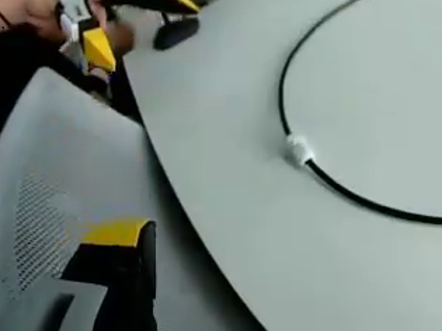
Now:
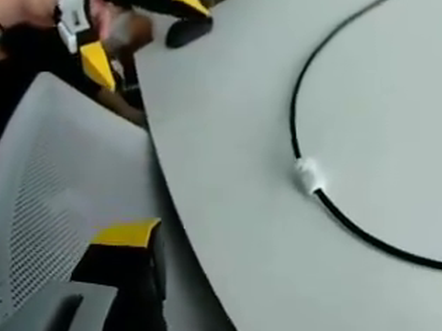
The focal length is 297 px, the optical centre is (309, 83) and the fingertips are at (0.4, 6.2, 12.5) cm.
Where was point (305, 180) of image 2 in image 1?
[296, 152]
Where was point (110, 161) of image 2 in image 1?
[107, 155]
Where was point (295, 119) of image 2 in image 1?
[283, 102]
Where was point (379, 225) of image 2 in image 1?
[368, 189]
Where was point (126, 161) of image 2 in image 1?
[123, 154]
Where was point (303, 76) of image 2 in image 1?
[288, 67]
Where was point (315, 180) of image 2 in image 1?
[305, 151]
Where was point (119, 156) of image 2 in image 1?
[116, 149]
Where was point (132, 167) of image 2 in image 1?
[128, 158]
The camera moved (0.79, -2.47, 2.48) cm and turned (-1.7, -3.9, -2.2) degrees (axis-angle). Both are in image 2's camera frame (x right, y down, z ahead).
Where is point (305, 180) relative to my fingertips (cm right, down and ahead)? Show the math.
Same point in image 1: (296, 152)
Lens distortion: small
Without the rotation = (296, 152) rotated by (1.7, 3.9, 2.2) degrees = (314, 143)
Shift in y = 143 - 180 = -37 px
Pixels from centre = 143 - 83 = 60 px
Depth = (focal length * move down - pixels from centre * move ahead) / shift = (297 * (-2.47) - 60 * 2.48) / (-37) = (-733.59 - 148.8) / (-37) = -882.39 / (-37) = 23.8 cm
Right of the camera: about -0.3 cm
Down from the camera: about 8.1 cm
From the fingertips = (right, down, depth) - fingertips = (-0.3, 8.1, 23.8) - (0.4, 6.2, 12.5) = (-0.7, 1.9, 11.3) cm
Between the fingers? no
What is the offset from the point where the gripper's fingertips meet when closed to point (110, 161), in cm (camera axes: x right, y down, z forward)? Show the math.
Same point in image 1: (107, 155)
Lens distortion: too large to triangulate
Depth: about 26.3 cm
Right of the camera: about -21.7 cm
Down from the camera: about 8.5 cm
From the fingertips = (right, down, depth) - fingertips = (-21.7, 8.5, 26.3) - (0.4, 6.2, 12.5) = (-22.1, 2.3, 13.8) cm
Between the fingers? no
